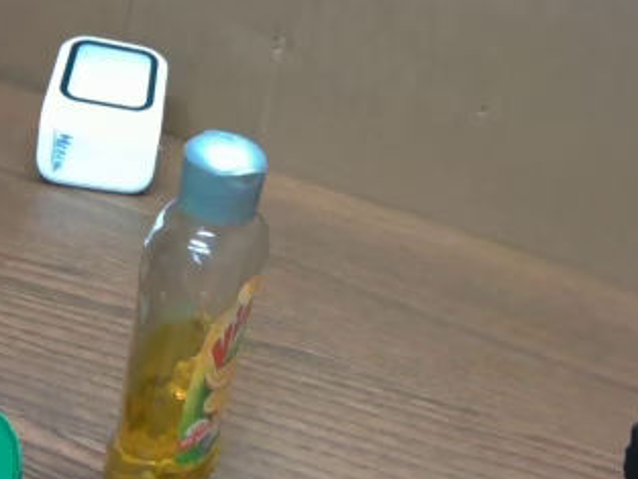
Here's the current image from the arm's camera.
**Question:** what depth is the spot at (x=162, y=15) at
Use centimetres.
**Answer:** 61.2 centimetres from the camera.

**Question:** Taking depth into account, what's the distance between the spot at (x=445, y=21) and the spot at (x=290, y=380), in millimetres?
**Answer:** It comes to 344 millimetres.

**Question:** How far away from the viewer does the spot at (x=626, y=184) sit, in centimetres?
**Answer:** Estimated at 58.9 centimetres.

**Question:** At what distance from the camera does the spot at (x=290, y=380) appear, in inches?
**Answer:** Looks like 15.3 inches.

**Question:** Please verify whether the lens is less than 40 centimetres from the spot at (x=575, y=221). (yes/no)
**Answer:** no

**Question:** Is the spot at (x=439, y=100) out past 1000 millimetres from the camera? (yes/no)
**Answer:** no

